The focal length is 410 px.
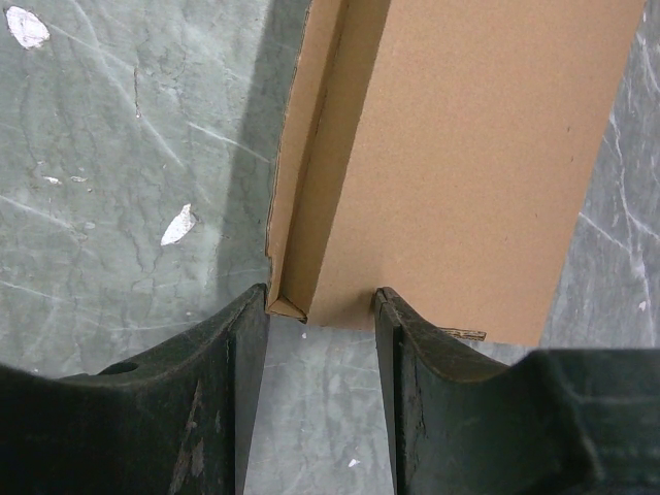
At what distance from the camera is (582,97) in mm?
179

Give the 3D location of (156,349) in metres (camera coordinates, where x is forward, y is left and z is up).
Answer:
(0.089, 0.040, -0.023)

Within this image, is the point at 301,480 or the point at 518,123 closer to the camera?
the point at 518,123

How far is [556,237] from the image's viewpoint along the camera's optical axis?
19.0 cm

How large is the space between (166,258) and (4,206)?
4.9 cm

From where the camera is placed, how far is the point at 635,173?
265 millimetres

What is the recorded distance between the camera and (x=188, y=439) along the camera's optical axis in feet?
0.231

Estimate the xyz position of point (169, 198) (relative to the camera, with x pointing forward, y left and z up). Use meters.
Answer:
(0.142, 0.059, 0.016)

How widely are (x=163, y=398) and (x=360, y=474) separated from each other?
18.0 centimetres

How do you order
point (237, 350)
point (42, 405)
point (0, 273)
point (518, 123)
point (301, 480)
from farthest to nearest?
point (301, 480) > point (518, 123) > point (0, 273) > point (237, 350) > point (42, 405)

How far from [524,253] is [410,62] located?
9.9 centimetres

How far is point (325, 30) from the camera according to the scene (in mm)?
142

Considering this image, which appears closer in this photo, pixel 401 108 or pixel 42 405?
pixel 42 405

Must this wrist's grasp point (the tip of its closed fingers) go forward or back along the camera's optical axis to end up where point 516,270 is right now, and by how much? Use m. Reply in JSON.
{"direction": "forward", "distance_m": 0.033}

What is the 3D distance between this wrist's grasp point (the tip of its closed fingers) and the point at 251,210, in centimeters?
4.3

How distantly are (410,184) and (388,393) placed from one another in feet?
0.237

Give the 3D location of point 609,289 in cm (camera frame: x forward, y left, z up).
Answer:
(27.8, -18.8, -3.1)

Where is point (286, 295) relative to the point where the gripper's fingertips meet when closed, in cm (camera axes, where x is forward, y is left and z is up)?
(0.1, 1.6, -0.2)

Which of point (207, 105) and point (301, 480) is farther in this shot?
point (301, 480)

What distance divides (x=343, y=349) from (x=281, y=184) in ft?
0.279

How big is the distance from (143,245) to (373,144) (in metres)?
0.087

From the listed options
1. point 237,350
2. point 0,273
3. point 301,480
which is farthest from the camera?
point 301,480

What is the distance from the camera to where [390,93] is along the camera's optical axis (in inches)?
5.36

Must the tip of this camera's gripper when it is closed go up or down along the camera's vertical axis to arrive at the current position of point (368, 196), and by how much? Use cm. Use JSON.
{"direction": "up", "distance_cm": 3.3}

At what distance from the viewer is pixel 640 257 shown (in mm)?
288

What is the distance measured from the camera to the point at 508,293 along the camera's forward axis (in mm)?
183

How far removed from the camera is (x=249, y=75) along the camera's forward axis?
14.5cm
